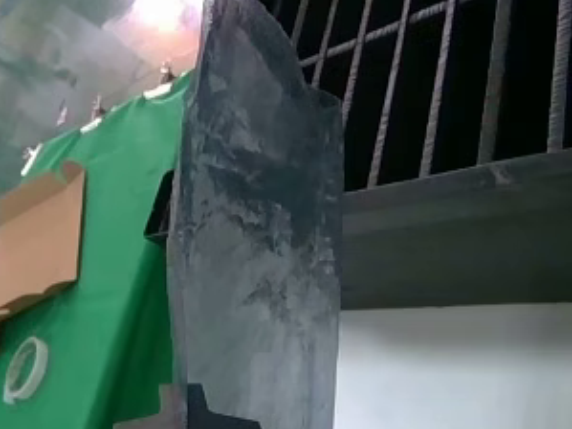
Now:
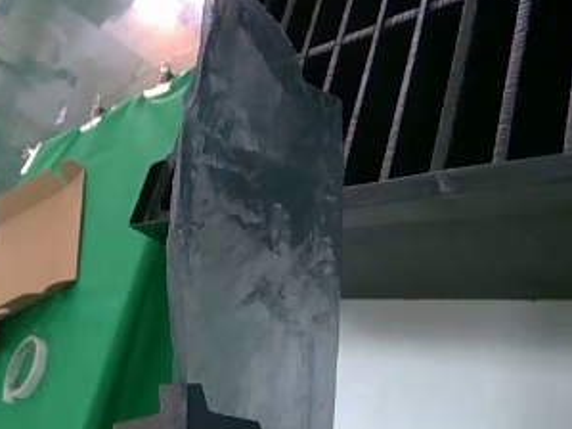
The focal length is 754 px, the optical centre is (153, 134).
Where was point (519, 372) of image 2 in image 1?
[522, 374]
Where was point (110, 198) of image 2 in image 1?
[110, 199]
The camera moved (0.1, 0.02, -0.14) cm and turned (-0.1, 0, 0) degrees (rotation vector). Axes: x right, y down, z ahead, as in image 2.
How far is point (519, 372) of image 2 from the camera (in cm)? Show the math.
Match in image 1: (522, 374)
Lens distortion: small
Corrected for the turn = (522, 374) rotated by (0.1, 0, 0) degrees = (522, 373)
Shift in x = 522 − 519 = 3 px, too small to triangulate
Depth by eye ≈ 46.5 cm
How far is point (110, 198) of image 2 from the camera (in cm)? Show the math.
Match in image 1: (110, 199)
Lens distortion: small
Corrected for the turn = (110, 199) rotated by (0.1, 0, 0) degrees = (110, 198)
Shift in x = 110 − 110 = 0 px, too small to triangulate
Depth by eye ≈ 112.2 cm
